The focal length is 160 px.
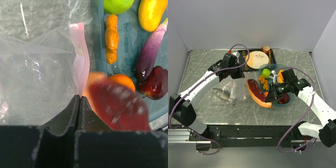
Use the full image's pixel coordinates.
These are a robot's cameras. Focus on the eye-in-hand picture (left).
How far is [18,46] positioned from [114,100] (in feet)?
0.68

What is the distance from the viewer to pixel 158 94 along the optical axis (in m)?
0.40

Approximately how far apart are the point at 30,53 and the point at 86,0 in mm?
162

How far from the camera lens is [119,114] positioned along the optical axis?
187 millimetres

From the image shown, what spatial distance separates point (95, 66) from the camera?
1.224 ft

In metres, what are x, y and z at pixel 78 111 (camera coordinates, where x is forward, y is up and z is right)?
(0.109, -0.018, -0.004)

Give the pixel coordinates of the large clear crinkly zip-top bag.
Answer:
(18, 75)

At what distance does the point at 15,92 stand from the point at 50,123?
24.6 cm

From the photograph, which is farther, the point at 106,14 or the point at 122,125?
the point at 106,14

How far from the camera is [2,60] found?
0.928 ft

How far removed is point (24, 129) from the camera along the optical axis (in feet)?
0.11

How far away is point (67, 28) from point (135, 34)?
187 mm

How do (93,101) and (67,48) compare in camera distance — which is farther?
(67,48)

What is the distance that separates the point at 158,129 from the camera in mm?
543

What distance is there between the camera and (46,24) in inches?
11.96

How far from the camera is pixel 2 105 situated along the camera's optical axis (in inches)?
11.65

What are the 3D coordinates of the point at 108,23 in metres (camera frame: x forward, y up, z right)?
(0.266, 0.102, 0.042)

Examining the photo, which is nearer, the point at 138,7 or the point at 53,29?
the point at 53,29
